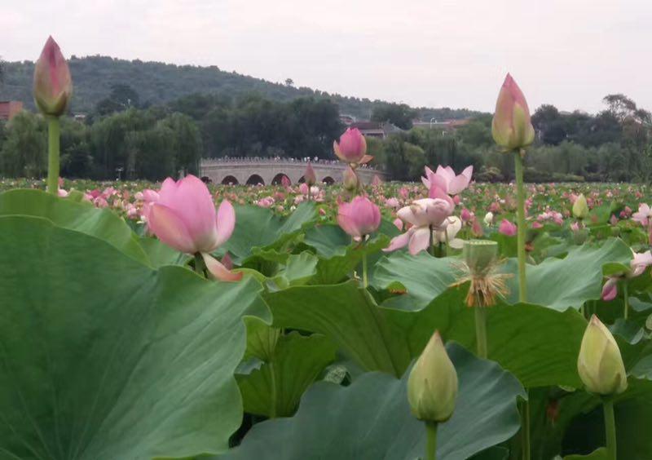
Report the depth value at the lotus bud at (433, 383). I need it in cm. Roughly 130.0 cm from the viewpoint.
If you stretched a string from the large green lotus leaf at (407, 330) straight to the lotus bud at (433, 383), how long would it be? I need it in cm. approx 39.8 cm
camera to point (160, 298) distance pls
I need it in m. The camera is 1.423 m from point (160, 298).
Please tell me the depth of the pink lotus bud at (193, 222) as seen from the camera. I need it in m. It's about 1.621 m away.
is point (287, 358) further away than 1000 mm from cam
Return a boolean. True
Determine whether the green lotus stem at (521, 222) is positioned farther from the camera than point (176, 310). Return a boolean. True
